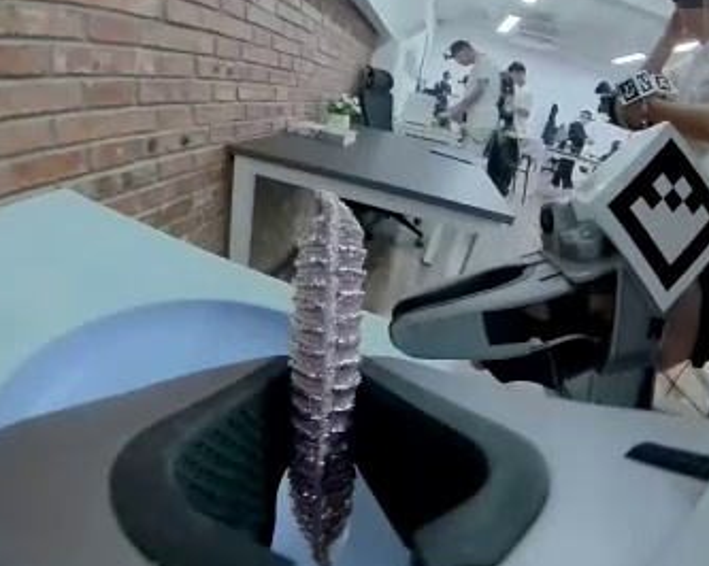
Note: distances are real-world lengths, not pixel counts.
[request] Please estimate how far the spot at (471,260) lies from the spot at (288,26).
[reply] Estimated: 0.986 metres.
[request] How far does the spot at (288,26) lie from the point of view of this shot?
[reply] The depth is 0.876 metres.
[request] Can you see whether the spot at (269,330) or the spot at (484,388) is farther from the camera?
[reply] I'd go with the spot at (269,330).
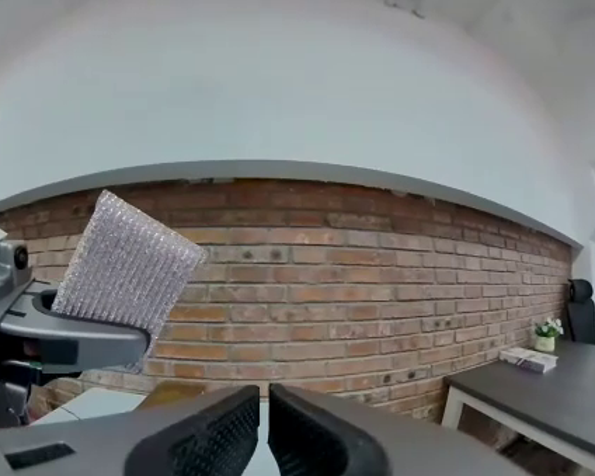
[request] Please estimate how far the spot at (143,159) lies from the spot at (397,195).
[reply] Estimated: 0.832 metres.
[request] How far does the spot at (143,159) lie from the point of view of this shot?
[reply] The depth is 0.491 metres.
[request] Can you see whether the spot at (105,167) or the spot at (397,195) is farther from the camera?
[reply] I'd go with the spot at (397,195).
